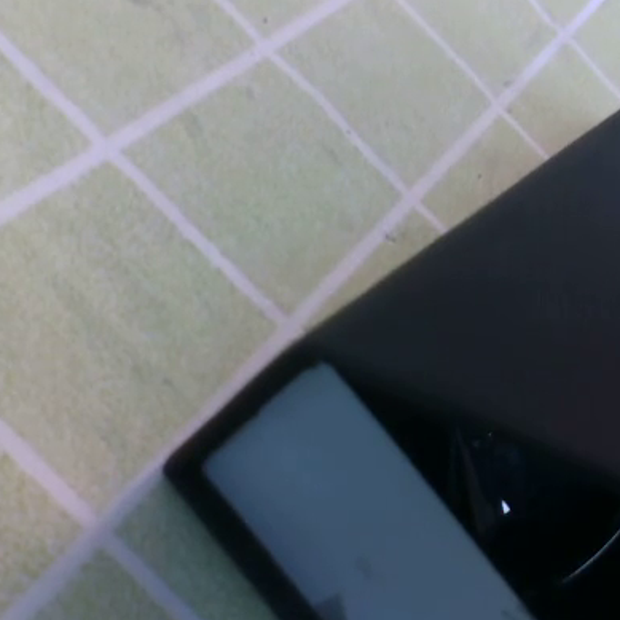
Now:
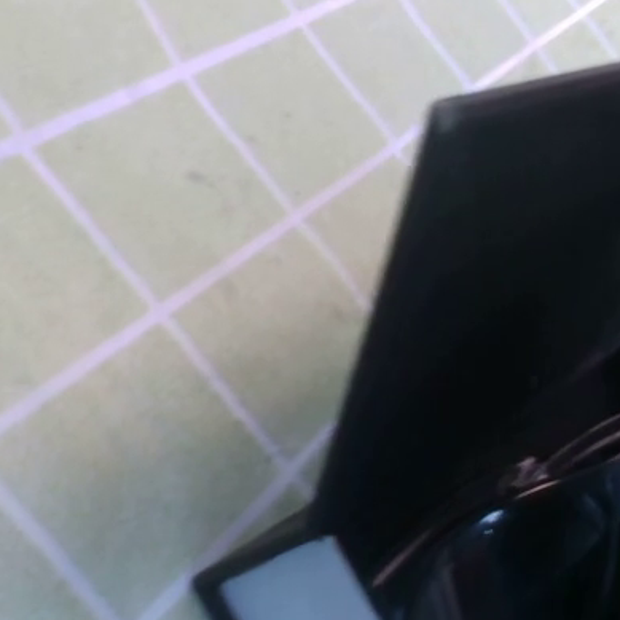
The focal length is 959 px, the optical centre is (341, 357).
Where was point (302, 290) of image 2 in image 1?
[282, 127]
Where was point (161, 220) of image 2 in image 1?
[99, 45]
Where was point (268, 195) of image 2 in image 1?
[230, 22]
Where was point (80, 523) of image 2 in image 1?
[24, 389]
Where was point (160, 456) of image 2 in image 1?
[122, 311]
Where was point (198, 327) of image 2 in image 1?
[157, 165]
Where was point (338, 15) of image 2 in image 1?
out of view
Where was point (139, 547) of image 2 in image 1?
[105, 416]
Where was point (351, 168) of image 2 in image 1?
out of view
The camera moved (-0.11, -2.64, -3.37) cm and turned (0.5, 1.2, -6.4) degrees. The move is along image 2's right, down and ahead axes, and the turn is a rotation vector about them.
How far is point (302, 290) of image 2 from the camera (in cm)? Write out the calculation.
Match in image 1: (282, 127)
Lens distortion: small
Without the rotation = (282, 127) rotated by (-0.5, -1.2, 6.4) degrees = (288, 129)
Parallax in y = 129 − 290 = -161 px
Pixels from centre = 129 − 357 = -228 px
Depth = (focal length × move down − pixels from centre × move ahead) / parallax = (959 × (-2.64) − (-228) × (-3.37)) / (-161) = (-2531.76 − 768.36) / (-161) = -3300.12 / (-161) = 20.5 cm
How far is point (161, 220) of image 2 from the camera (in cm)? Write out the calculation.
Match in image 1: (99, 45)
Lens distortion: small
Without the rotation = (99, 45) rotated by (-0.5, -1.2, 6.4) degrees = (114, 26)
Parallax in y = 26 − 220 = -194 px
Pixels from centre = 26 − 357 = -331 px
Depth = (focal length × move down − pixels from centre × move ahead) / parallax = (959 × (-2.64) − (-331) × (-3.37)) / (-194) = (-2531.76 − 1115.47) / (-194) = -3647.23 / (-194) = 18.8 cm
